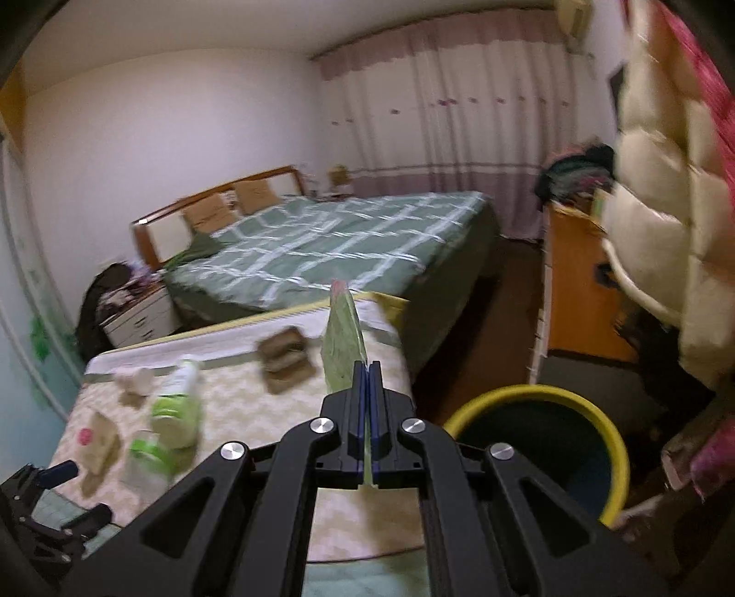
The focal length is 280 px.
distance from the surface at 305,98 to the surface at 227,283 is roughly 295 cm
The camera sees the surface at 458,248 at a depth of 130 cm.
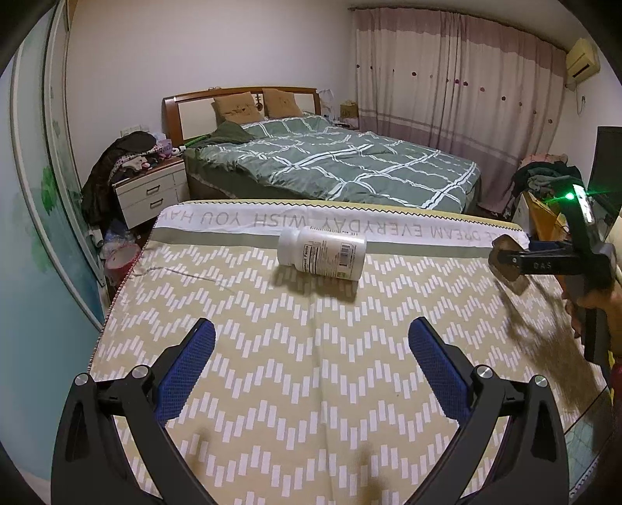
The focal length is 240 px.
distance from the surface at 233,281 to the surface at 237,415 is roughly 14 cm
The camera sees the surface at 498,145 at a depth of 188 cm.
